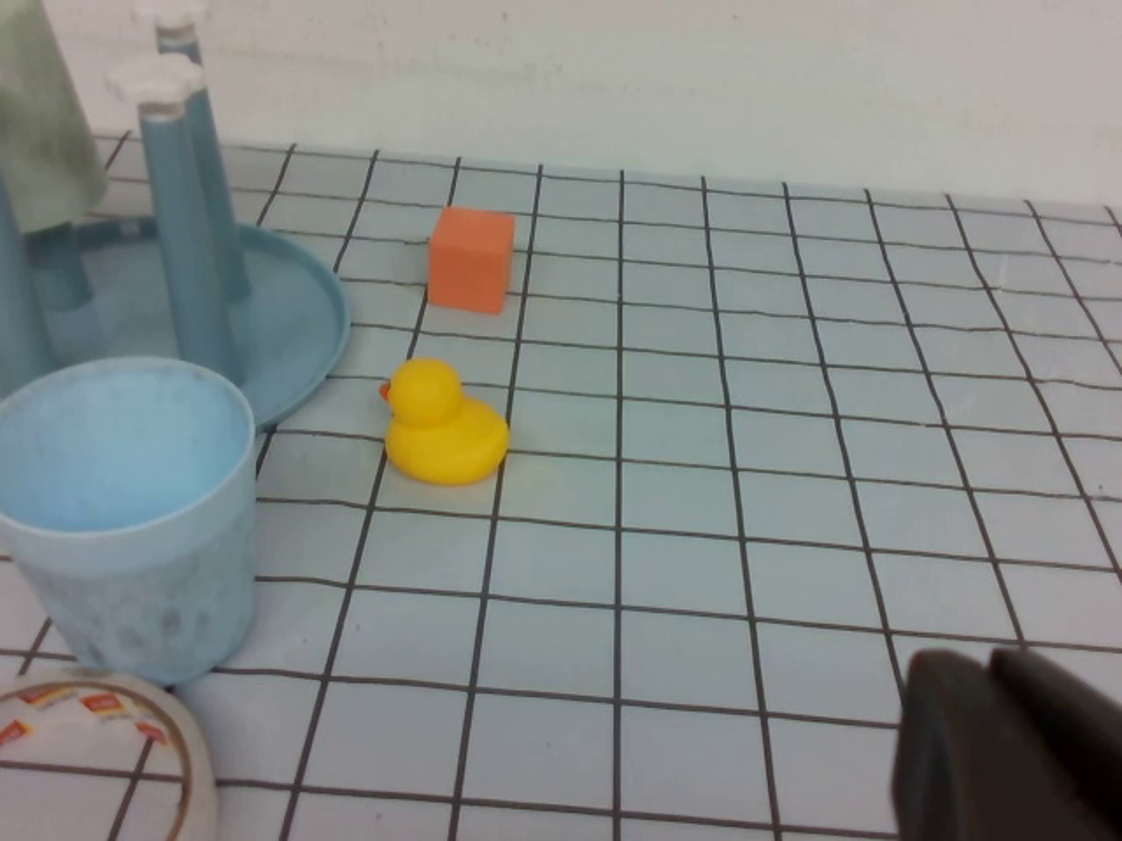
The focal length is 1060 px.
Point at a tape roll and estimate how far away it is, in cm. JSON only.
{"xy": [97, 743], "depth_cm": 30.1}
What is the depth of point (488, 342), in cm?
45.4
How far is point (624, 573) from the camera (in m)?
0.366
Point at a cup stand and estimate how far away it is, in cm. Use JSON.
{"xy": [263, 318], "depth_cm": 45.0}
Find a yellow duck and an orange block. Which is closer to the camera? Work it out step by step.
Yellow duck: at (442, 424), depth ≈ 38.5 cm
Orange block: at (472, 258), depth ≈ 45.3 cm
Comparison: 38.5 < 45.3
Answer: yellow duck
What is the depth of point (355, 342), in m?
0.446
